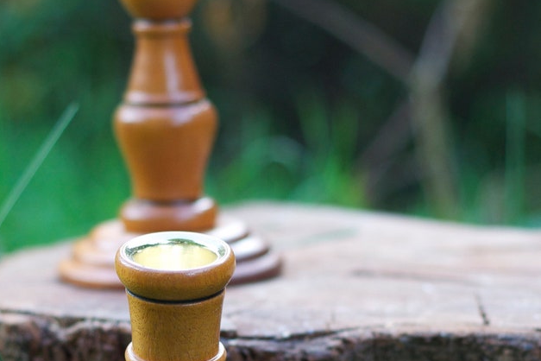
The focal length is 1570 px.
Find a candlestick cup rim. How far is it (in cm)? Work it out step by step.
Position in the image: (175, 265)
Endpoints: (115, 266), (234, 265)
Size in the image = sqrt((234 - 115)^2 + (266 - 265)^2) = 119 px
Physical size: about 4.4 cm
Distance from the camera = focal length * physical size / size in the image = 1570 * 4.4 / 119 = 58.1 cm
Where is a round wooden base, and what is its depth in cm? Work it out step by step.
Position in the image: (114, 235)
Endpoints: (58, 266), (277, 256)
Size in the image = sqrt((277 - 58)^2 + (266 - 256)^2) = 219 px
Physical size: about 11.0 cm
Distance from the camera = focal length * physical size / size in the image = 1570 * 11.0 / 219 = 78.9 cm
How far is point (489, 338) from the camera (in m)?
0.703
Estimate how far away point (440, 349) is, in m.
0.710
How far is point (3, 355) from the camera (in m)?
0.756
